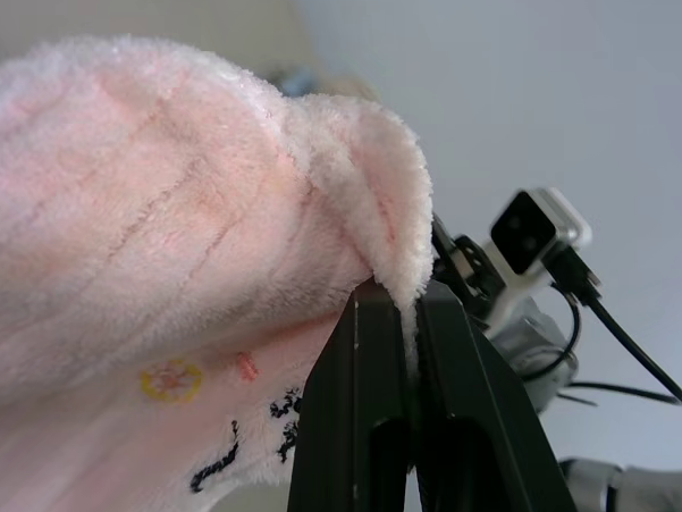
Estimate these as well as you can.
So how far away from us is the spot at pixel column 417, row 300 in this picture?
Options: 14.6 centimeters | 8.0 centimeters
8.0 centimeters

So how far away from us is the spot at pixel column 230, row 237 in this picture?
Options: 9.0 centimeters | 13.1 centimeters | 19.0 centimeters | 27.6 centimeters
9.0 centimeters

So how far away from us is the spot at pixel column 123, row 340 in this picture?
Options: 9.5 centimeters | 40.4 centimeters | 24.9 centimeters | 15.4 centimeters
9.5 centimeters

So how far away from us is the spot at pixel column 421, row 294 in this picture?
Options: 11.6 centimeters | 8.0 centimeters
8.0 centimeters

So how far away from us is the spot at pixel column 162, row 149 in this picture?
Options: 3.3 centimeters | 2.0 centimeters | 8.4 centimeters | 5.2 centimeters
8.4 centimeters

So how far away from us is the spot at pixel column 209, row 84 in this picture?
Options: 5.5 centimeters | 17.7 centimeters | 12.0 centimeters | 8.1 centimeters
8.1 centimeters

